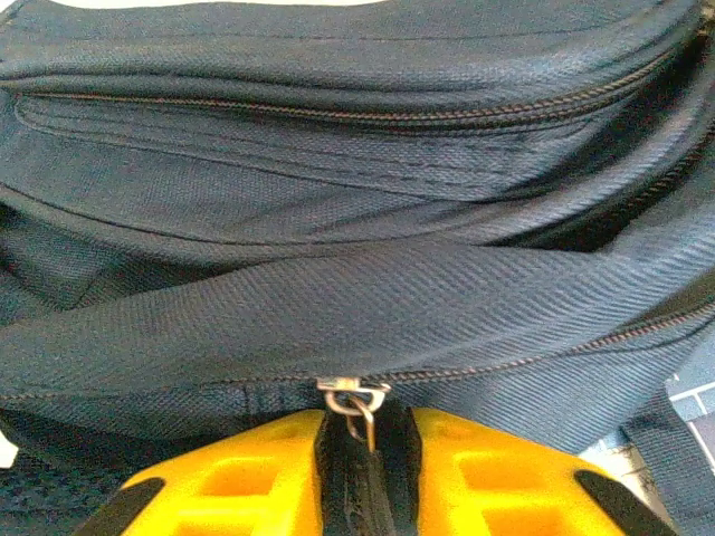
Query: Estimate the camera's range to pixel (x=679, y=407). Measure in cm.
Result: 17.4
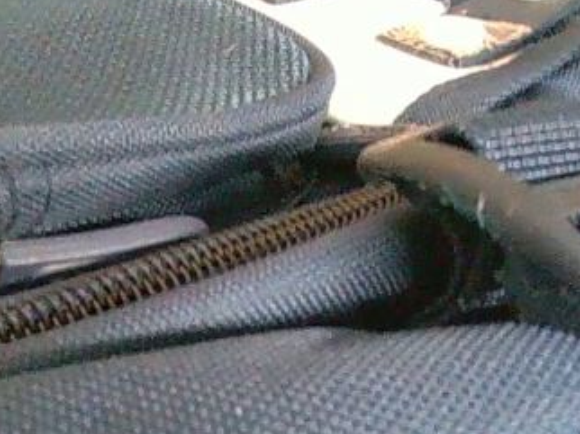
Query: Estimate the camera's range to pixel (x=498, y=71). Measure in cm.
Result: 15.0
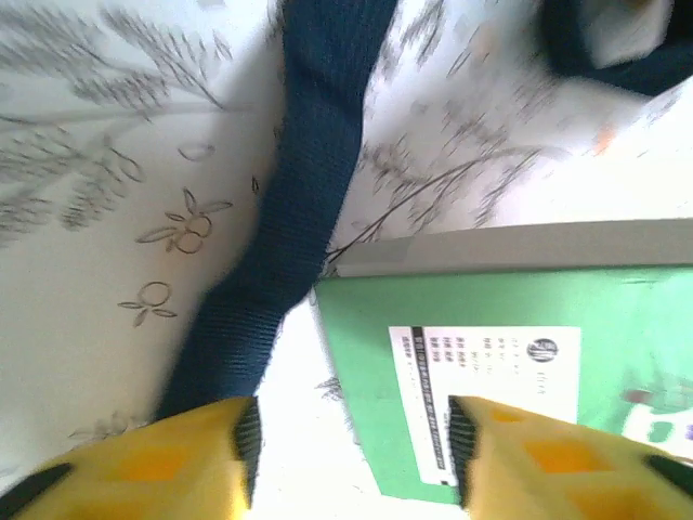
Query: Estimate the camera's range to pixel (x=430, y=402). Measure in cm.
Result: 11.6
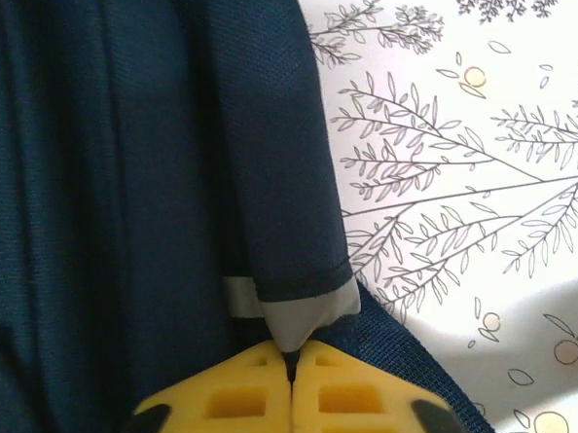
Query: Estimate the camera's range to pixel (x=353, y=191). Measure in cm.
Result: 12.4
